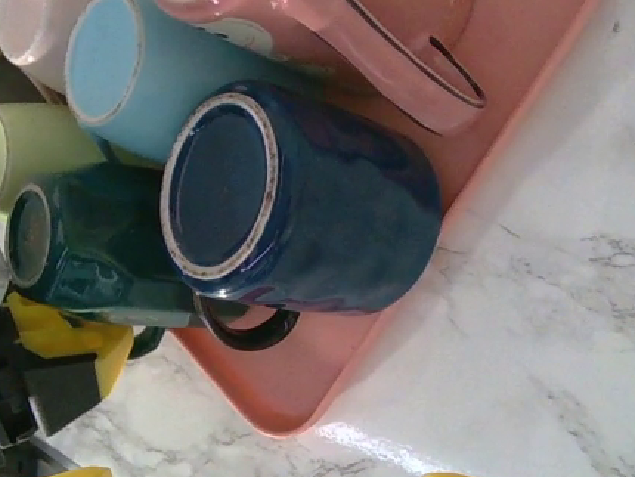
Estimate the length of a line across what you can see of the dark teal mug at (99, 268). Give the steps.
Actual size ≈ 6.8 cm
Opposite edges: (73, 171), (114, 323)
Size in the image = √((114 − 73)² + (323 − 171)²) = 157 px
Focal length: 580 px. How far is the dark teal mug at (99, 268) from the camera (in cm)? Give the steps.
Depth = focal length × actual size ÷ size in the image = 580 × 6.8 ÷ 157 = 25.1 cm
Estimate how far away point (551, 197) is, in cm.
22.7
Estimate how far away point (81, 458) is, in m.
0.439
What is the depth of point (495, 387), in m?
0.240
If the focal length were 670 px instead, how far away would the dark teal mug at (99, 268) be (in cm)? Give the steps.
Depth = focal length × actual size ÷ size in the image = 670 × 6.8 ÷ 157 = 29.0 cm
